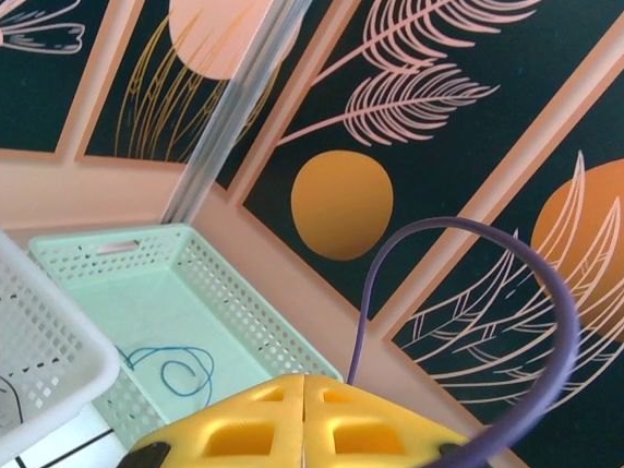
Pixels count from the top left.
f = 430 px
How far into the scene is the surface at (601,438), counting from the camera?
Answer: 55.3 centimeters
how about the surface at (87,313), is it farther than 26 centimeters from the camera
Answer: yes
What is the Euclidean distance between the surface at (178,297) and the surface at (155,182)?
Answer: 23.0 centimeters
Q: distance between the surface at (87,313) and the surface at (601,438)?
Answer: 66.4 centimeters
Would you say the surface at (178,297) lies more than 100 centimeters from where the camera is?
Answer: no
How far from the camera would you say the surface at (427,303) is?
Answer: 64.4 centimeters
